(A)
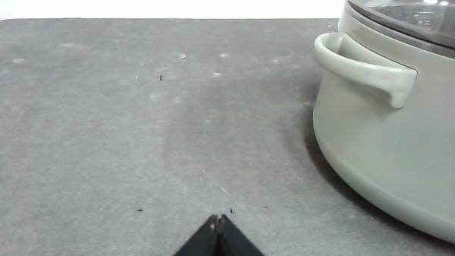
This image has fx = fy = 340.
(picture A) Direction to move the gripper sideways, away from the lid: left.
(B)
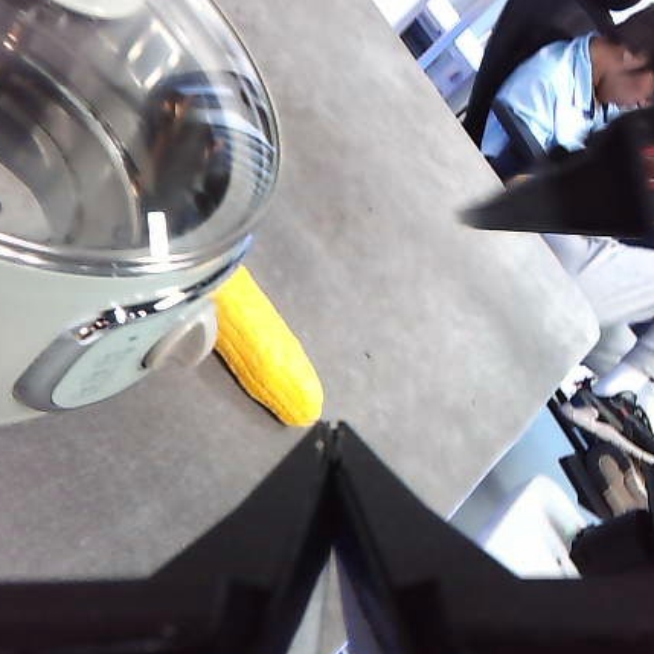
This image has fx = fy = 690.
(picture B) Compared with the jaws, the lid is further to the left in the image.
